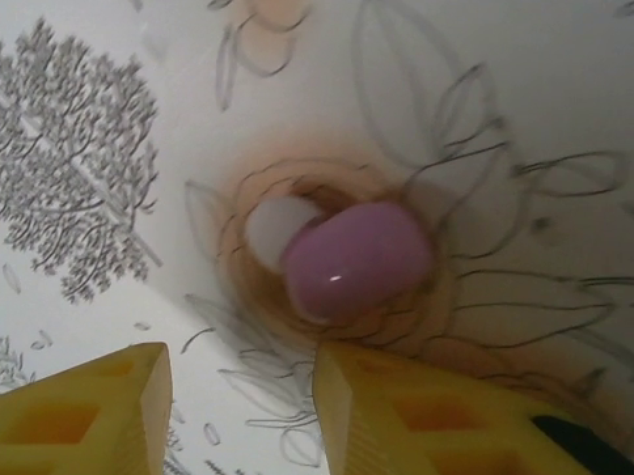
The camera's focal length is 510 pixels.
What's the z-distance of the small glossy pink bean-shaped earbud near (343,262) from the camera?
Answer:
7.2 cm
Give me the side offset to the small glossy pink bean-shaped earbud near (343,262), measured from the fingertips.
Answer:
right: 1.3 cm
